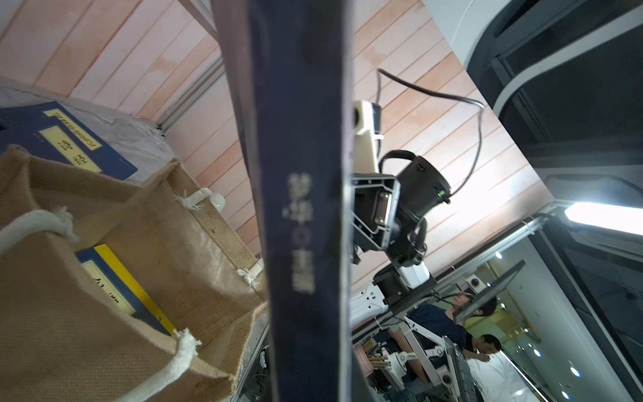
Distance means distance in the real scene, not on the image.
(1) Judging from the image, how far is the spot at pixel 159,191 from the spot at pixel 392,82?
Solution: 29.2 inches
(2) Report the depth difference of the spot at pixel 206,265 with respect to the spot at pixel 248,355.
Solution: -6.9 inches
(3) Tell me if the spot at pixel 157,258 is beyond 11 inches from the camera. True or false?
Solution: true
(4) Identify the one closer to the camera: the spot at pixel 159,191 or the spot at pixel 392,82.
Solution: the spot at pixel 159,191
